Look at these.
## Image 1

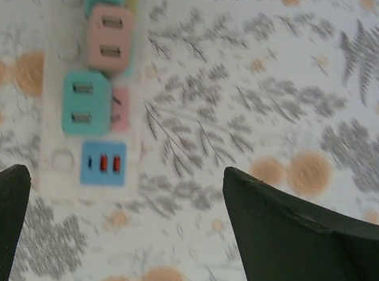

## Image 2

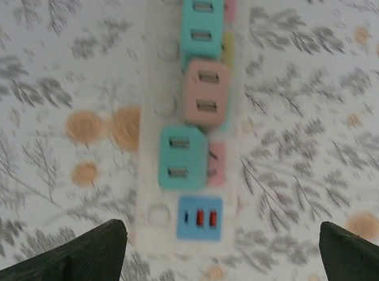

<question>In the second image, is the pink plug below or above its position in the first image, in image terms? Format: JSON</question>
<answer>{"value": "below"}</answer>
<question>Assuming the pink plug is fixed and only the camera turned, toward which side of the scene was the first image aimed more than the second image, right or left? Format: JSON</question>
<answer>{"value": "right"}</answer>
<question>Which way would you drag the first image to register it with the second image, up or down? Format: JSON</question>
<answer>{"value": "down"}</answer>
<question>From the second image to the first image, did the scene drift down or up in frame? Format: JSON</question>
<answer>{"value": "up"}</answer>
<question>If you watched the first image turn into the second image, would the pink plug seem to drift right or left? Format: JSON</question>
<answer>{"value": "right"}</answer>
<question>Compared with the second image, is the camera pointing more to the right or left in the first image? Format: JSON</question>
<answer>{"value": "right"}</answer>
